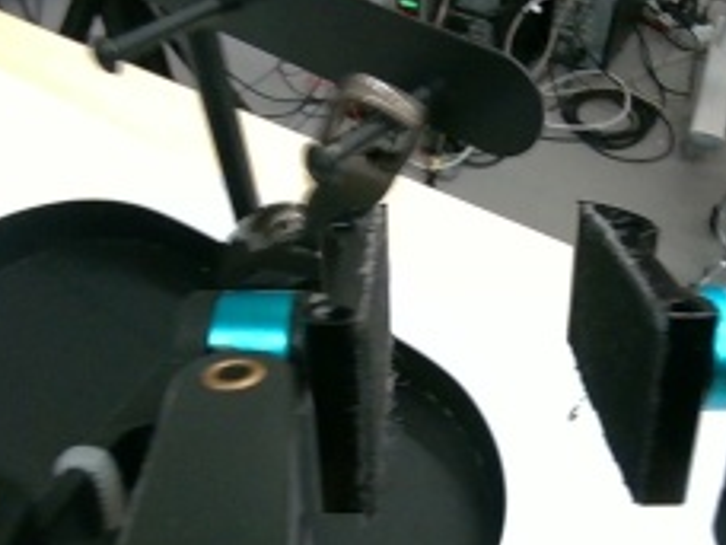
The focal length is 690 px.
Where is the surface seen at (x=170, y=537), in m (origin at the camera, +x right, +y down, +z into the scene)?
(-0.015, 0.021, 0.055)

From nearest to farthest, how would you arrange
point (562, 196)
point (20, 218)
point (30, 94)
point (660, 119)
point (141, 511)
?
point (141, 511), point (20, 218), point (30, 94), point (562, 196), point (660, 119)

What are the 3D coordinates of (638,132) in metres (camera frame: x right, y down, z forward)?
(0.587, -0.298, 1.437)

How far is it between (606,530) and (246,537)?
247 millimetres

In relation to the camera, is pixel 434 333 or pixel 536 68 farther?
pixel 536 68

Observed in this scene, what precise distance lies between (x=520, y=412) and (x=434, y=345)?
0.173 feet

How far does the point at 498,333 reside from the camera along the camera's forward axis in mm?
332

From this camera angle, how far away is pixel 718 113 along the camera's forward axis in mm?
1369

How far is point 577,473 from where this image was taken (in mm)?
279

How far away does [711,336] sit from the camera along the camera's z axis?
79 mm

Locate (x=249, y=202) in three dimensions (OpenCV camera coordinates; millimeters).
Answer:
(-42, -26, 271)

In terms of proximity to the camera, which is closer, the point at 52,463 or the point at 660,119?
the point at 52,463

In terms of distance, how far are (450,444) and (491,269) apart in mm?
112

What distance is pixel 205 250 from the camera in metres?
0.343

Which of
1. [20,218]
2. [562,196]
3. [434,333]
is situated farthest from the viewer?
[562,196]

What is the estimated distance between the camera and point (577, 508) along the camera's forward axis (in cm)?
26.9

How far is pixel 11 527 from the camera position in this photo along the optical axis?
0.056m

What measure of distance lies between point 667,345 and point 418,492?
21.2cm

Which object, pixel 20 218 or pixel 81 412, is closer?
pixel 81 412

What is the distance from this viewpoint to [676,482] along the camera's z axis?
86 mm

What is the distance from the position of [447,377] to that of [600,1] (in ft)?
4.622

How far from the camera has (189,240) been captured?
0.347 metres

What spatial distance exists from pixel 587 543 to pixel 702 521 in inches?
1.90
